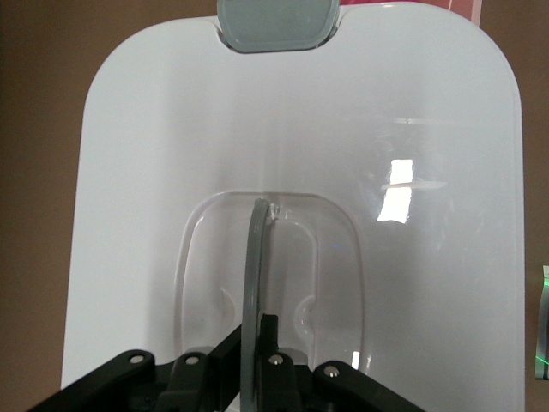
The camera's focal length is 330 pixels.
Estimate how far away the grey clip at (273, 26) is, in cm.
19.3
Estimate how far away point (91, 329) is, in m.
0.189
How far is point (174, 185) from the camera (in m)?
0.203
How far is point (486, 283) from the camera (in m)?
0.164
